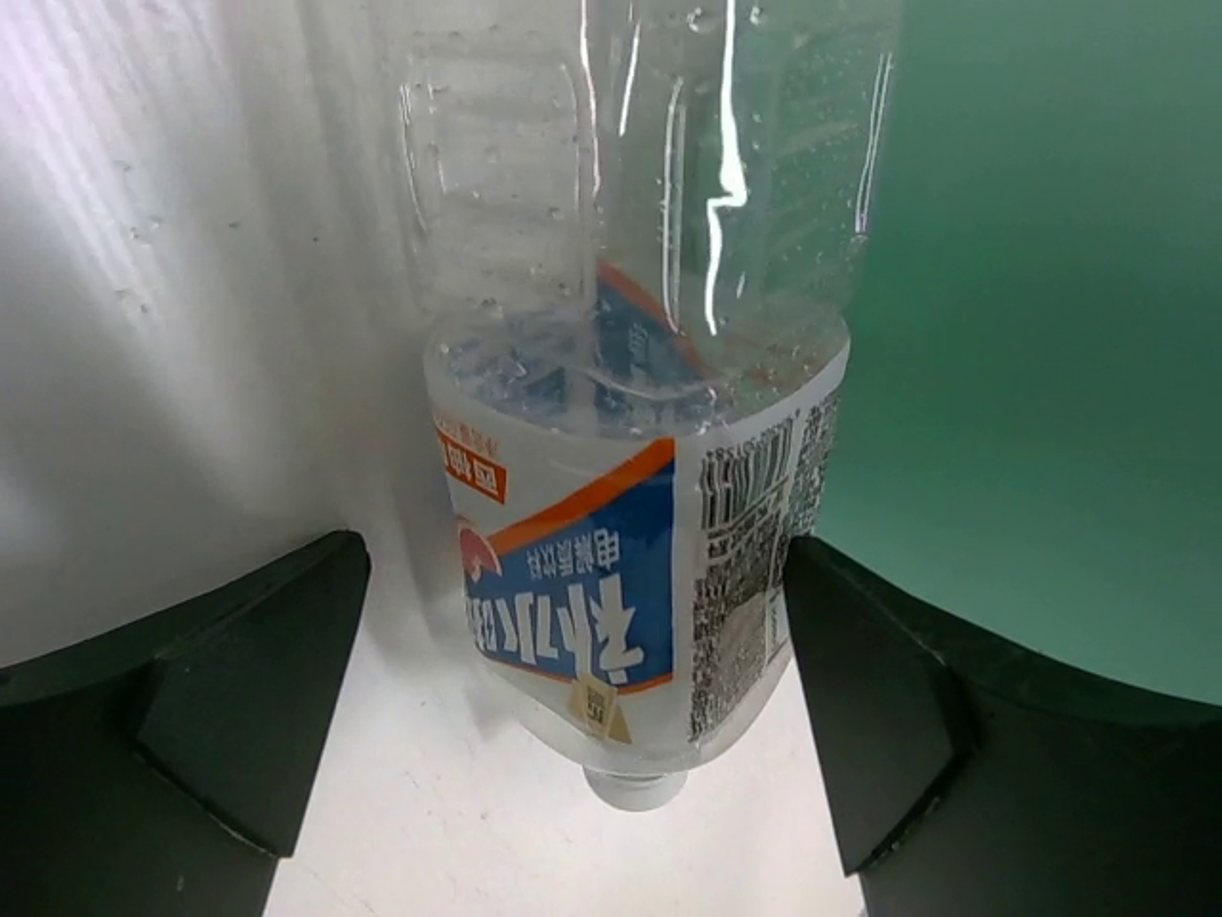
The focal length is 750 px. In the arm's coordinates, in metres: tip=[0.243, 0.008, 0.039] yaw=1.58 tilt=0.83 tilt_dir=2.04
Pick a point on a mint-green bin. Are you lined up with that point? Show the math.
Mint-green bin: at (1032, 287)
Spot straight below the gripper: (569, 549)
Error right in the image ≈ 0.054 m
Error up in the image ≈ 0.054 m
Image right, in the arm's axes = (cos(yaw), sin(yaw)) = (cos(1.58), sin(1.58)) = (-0.009, 1.000)
Image up, in the arm's axes = (-sin(yaw), cos(yaw)) = (-1.000, -0.009)
Move = error right × image right + error up × image up = 0.054 × (-0.009, 1.000) + 0.054 × (-1.000, -0.009) = (-0.054, 0.054) m
New position = tip + move = (0.243, 0.008) + (-0.054, 0.054) = (0.189, 0.062) m
Length of the move = √((-0.054)² + 0.054²) = 0.076 m
Lined up (within 0.02 m)? 0.076 ≥ 0.02, so no
